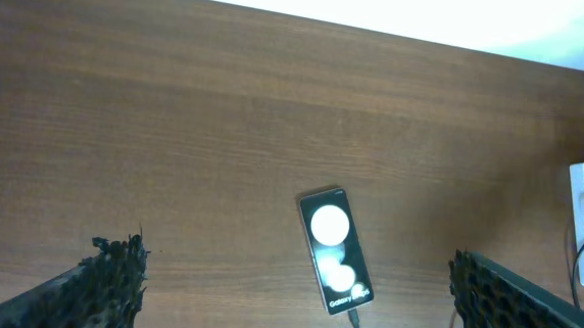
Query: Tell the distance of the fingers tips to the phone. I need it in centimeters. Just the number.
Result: 39.4
